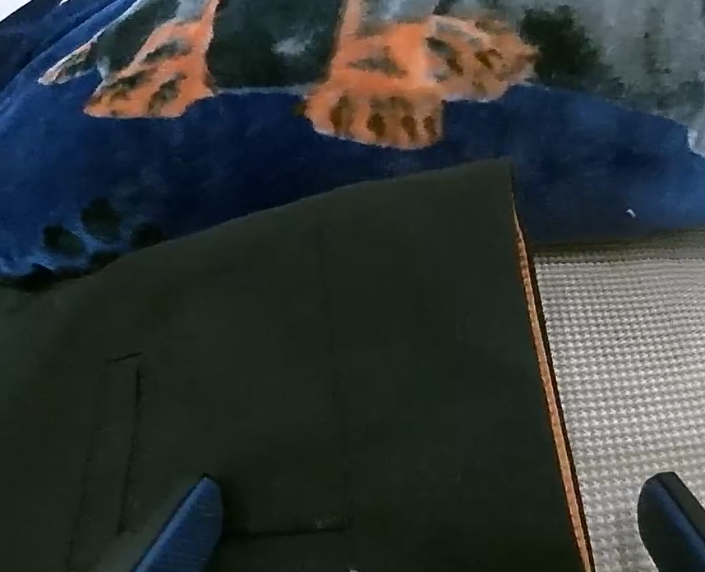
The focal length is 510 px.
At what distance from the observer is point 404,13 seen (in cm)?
16.3

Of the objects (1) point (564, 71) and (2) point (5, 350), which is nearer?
(1) point (564, 71)

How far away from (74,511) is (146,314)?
0.220 feet

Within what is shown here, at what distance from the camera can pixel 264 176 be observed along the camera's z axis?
0.190 metres

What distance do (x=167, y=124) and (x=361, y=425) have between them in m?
0.150

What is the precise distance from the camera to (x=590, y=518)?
4.50 inches

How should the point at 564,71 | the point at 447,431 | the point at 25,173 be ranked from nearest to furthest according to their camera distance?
the point at 447,431 < the point at 564,71 < the point at 25,173

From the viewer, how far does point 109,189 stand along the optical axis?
0.664 ft

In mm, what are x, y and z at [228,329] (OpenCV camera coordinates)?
(-34, 11, 136)

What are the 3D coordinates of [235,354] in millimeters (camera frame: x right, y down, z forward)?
(-31, 18, 130)

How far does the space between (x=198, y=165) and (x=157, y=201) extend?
0.026 metres

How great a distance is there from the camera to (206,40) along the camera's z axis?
182 millimetres

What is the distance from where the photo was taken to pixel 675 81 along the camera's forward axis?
0.139 meters

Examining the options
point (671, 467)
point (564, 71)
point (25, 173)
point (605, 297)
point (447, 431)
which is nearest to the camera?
point (447, 431)

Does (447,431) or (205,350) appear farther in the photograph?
(205,350)

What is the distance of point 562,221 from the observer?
6.94 inches

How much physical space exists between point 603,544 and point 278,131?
173 millimetres

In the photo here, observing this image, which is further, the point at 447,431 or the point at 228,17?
the point at 228,17

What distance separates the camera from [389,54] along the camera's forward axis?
0.542 feet

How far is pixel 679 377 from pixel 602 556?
2.70 inches

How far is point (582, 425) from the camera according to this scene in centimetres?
13.6

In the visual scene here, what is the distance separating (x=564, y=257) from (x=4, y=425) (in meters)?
0.234

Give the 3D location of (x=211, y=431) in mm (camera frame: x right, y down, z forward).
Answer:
(-36, 35, 121)
